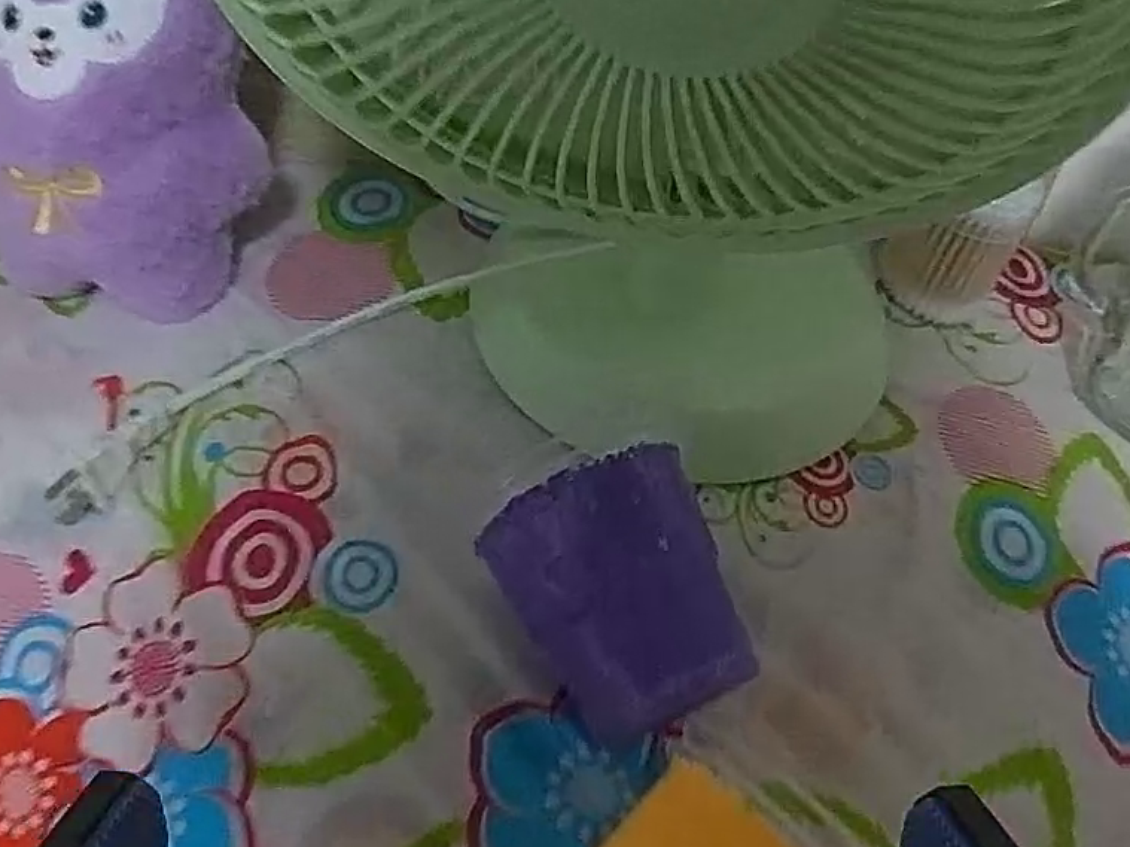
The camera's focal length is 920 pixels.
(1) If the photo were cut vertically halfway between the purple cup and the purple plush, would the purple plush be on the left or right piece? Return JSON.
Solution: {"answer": "left"}
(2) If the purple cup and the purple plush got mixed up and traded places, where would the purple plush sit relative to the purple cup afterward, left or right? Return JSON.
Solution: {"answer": "right"}
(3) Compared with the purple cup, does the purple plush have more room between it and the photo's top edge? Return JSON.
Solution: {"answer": "no"}
